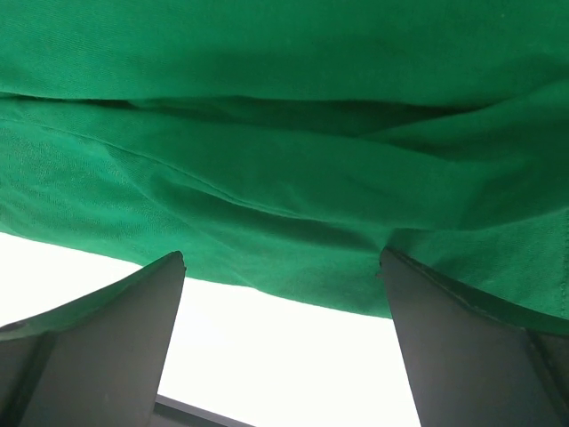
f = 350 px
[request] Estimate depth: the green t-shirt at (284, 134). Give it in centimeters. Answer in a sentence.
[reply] The camera is separated from the green t-shirt at (284, 134) by 12.9 centimeters.
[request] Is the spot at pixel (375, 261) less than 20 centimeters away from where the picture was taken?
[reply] yes
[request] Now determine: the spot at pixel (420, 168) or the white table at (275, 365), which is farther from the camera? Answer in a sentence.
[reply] Depth comparison of the spot at pixel (420, 168) and the white table at (275, 365): the farther is the white table at (275, 365).
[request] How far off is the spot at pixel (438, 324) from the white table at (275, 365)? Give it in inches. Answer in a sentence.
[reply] The straight-line distance between the white table at (275, 365) and the spot at pixel (438, 324) is 6.8 inches.
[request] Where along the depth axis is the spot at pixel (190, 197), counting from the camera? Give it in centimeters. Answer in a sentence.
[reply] In camera coordinates, the spot at pixel (190, 197) has a depth of 15.5 centimeters.
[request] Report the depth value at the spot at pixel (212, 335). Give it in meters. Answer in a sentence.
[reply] Relative to the camera, the spot at pixel (212, 335) sits at a depth of 0.248 meters.
